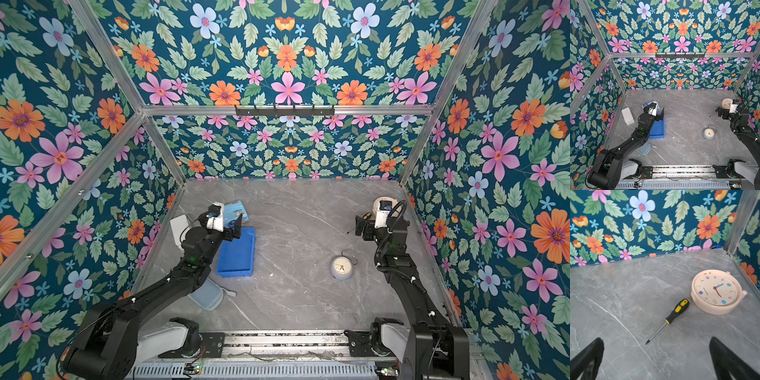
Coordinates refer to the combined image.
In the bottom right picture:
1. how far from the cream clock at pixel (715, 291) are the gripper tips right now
Around 258 mm to the cream clock at pixel (715, 291).
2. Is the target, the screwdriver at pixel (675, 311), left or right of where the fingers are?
It's right for the screwdriver at pixel (675, 311).
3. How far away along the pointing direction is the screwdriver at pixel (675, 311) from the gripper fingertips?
159 mm along the approach axis.
